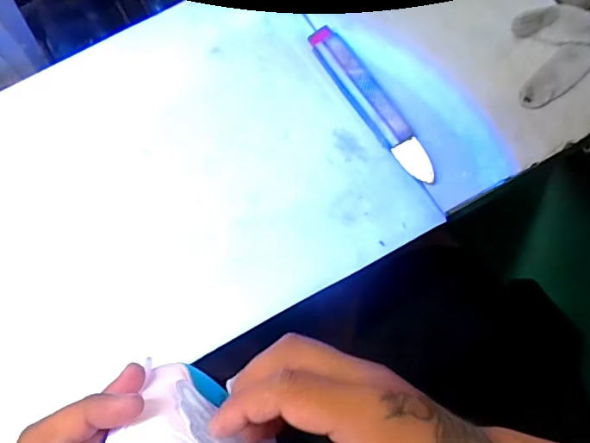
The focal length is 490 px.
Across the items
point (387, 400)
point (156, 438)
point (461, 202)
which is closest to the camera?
point (387, 400)

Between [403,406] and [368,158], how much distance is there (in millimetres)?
224

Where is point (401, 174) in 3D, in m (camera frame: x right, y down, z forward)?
(0.088, -0.039, 0.406)

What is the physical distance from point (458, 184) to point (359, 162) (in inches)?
3.22

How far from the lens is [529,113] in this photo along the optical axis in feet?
1.34

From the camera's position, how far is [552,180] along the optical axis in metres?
1.12

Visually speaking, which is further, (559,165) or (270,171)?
(559,165)

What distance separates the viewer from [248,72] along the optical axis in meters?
0.43

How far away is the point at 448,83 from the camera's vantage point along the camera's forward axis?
16.80 inches

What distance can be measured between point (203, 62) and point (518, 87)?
0.894 ft

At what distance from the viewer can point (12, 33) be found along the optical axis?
0.42 meters

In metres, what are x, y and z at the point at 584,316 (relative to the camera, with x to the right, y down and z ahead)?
(0.628, 0.206, 1.070)

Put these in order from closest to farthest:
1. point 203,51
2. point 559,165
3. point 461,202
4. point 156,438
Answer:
point 156,438
point 461,202
point 203,51
point 559,165

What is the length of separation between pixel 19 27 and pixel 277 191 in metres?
0.26

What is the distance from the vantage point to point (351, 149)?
41.1 centimetres

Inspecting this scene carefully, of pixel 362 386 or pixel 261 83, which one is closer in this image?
pixel 362 386

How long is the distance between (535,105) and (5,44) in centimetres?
45.3

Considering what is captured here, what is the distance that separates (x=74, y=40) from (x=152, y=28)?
4.65 inches

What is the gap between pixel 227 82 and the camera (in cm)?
43.5

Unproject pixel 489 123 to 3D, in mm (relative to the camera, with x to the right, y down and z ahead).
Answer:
(162, -81, 410)

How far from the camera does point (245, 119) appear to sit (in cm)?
42.8

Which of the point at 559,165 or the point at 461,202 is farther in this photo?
the point at 559,165

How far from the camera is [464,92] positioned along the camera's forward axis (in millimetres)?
423
